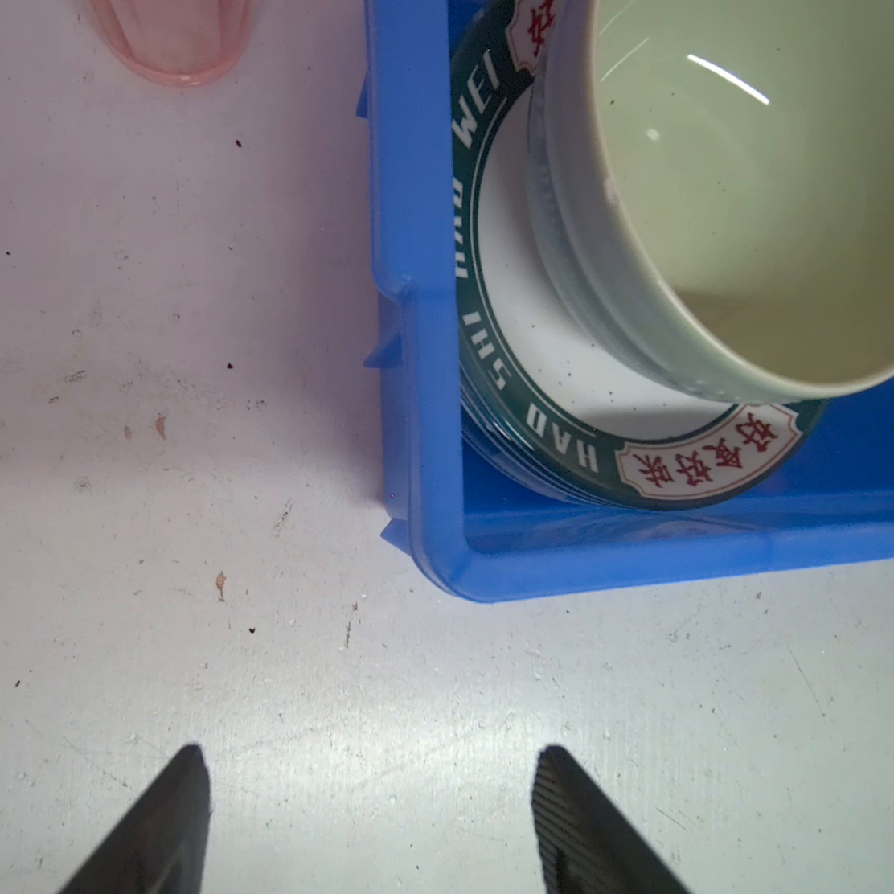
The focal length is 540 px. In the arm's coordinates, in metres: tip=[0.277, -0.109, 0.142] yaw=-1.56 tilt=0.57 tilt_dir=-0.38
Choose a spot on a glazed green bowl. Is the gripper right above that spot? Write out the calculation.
Glazed green bowl: at (783, 191)
Spot straight below the gripper: (290, 622)
Error right in the picture ≈ 0.180 m
Error up in the picture ≈ 0.157 m
Picture right, in the arm's axes = (cos(yaw), sin(yaw)) = (cos(-1.56), sin(-1.56)) = (0.011, -1.000)
Picture up, in the arm's axes = (-sin(yaw), cos(yaw)) = (1.000, 0.011)
Move = error right * picture right + error up * picture up = 0.180 * (0.011, -1.000) + 0.157 * (1.000, 0.011) = (0.159, -0.178) m
Target = tip + move = (0.277, -0.109) + (0.159, -0.178) = (0.436, -0.287) m
Length of the move = sqrt(0.159^2 + (-0.178)^2) = 0.239 m
Lined up (within 0.02 m)? 0.239 >= 0.02, so no
